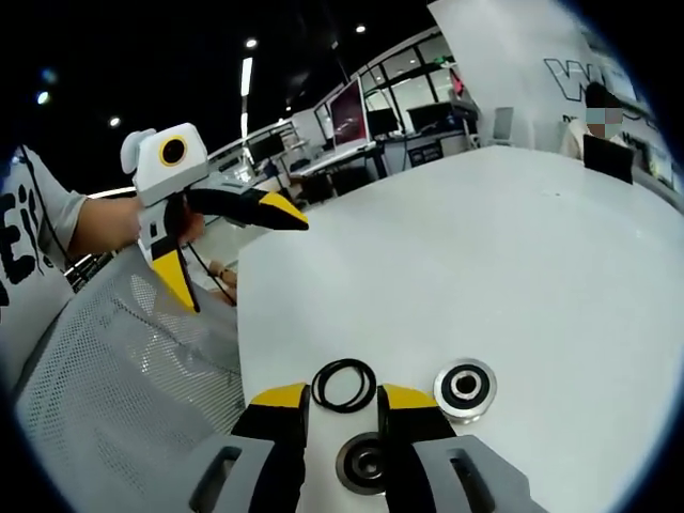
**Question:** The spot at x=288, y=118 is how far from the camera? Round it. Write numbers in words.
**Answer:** Four hundred two centimetres.

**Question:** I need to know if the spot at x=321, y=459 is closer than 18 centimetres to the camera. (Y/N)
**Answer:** Y.

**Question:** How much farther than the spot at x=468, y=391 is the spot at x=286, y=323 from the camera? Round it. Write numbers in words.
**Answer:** Fourteen centimetres.

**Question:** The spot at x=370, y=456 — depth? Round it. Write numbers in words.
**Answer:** Nine centimetres.

